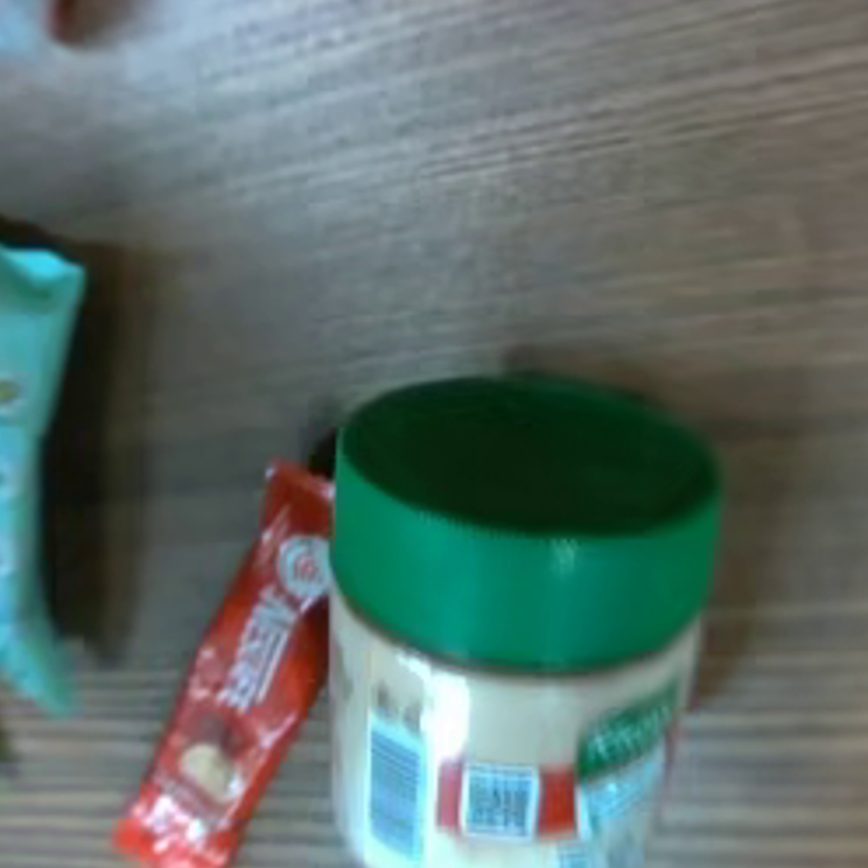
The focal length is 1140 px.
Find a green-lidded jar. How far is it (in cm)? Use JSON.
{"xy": [526, 488], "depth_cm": 17.6}
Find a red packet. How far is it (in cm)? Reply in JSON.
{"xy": [264, 656], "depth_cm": 26.5}
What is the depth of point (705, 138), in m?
0.190
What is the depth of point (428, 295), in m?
0.221
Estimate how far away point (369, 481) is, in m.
0.174
